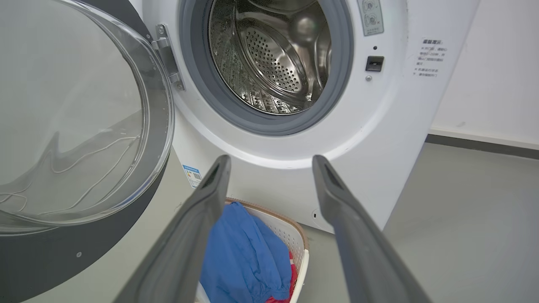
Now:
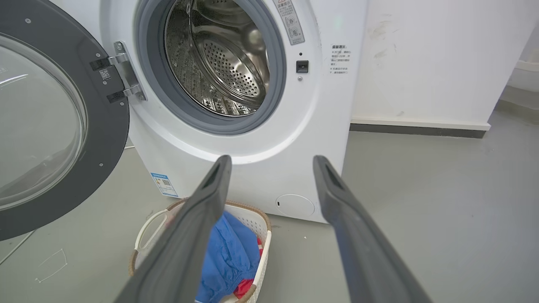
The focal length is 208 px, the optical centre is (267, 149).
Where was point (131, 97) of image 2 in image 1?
[170, 86]
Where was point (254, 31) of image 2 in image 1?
[304, 19]
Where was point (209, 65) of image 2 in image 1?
[250, 55]
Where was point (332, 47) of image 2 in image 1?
[423, 42]
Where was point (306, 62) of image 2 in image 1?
[381, 58]
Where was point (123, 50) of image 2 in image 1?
[164, 34]
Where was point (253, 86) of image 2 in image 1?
[295, 80]
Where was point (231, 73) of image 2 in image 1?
[272, 66]
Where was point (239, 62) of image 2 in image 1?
[282, 53]
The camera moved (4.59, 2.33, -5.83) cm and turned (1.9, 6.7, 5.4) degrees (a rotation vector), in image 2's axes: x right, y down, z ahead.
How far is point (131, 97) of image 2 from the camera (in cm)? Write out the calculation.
Match in image 1: (170, 86)
Lens distortion: small
Corrected for the turn = (170, 86) rotated by (-1.9, -6.7, -5.4) degrees = (134, 101)
Parallax in y = 101 - 97 = 4 px, too small to triangulate
Estimated depth ~ 53.3 cm
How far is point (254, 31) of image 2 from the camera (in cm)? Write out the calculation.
Match in image 1: (304, 19)
Lens distortion: small
Corrected for the turn = (304, 19) rotated by (-1.9, -6.7, -5.4) degrees = (267, 28)
Parallax in x = 267 - 254 = 13 px
Pixels from centre = 267 - 267 = 0 px
Depth = (focal length * move right - pixels from centre * move ahead) / parallax = (208 * 4.59 - 0 * (-5.83)) / 13 = (954.72 - 0) / 13 = 954.72 / 13 = 73.4 cm
